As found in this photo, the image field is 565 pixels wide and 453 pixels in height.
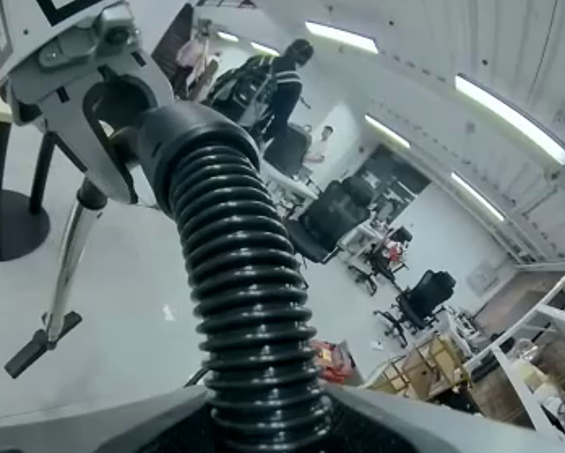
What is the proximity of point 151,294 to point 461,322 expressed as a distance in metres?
4.186

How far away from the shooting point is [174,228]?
1801 millimetres

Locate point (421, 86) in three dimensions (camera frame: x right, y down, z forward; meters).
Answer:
(1.754, -1.838, 2.796)

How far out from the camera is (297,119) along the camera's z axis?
5.166 m

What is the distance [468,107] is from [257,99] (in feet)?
8.272

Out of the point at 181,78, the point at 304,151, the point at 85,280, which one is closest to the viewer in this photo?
the point at 85,280

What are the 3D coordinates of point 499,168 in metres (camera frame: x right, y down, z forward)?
(3.259, -0.999, 3.062)

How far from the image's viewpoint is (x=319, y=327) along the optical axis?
2.025 m

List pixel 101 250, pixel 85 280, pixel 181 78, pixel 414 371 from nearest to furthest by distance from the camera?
pixel 85 280 < pixel 101 250 < pixel 414 371 < pixel 181 78

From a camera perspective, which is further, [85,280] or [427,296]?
[427,296]

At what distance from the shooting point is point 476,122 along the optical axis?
2.731 metres

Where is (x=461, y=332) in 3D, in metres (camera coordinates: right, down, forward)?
(2.399, 1.316, 2.646)

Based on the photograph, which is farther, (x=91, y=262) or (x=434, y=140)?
(x=434, y=140)

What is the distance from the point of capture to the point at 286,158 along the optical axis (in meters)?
2.073

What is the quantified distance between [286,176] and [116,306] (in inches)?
62.43

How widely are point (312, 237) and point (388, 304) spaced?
2.796m

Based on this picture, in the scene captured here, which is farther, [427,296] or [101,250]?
[427,296]

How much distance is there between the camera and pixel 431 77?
2688 millimetres

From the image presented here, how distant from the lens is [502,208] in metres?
3.521

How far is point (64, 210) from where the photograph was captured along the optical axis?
46.12 inches

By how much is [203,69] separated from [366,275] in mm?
5761

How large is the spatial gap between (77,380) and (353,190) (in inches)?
96.06

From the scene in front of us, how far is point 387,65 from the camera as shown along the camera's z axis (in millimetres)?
3051
